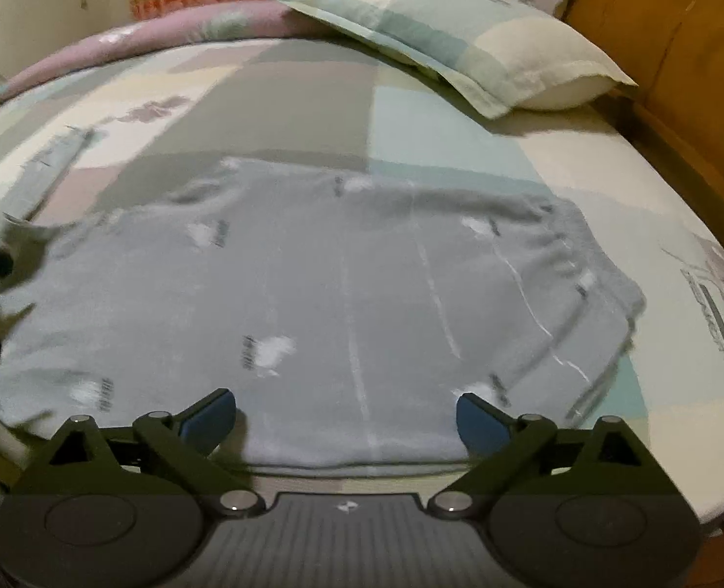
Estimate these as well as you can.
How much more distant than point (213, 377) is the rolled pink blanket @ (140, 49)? 22 inches
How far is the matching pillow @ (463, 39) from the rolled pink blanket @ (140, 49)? 35 inches
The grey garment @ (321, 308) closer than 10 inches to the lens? Yes
